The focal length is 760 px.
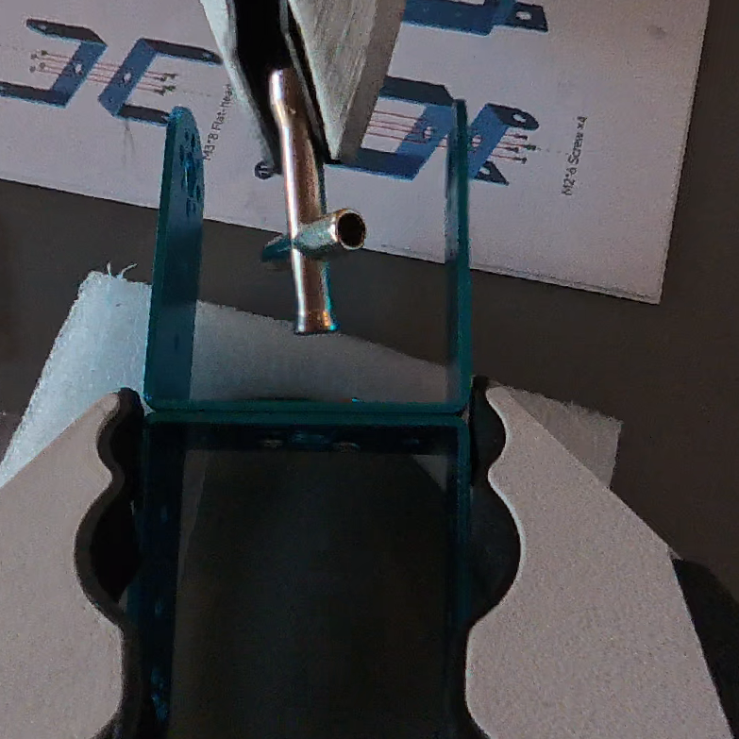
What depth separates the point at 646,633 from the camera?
0.08 m

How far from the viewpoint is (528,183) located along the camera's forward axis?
0.19 meters

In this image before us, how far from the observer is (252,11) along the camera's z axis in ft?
0.47

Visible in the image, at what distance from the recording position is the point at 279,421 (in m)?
0.13
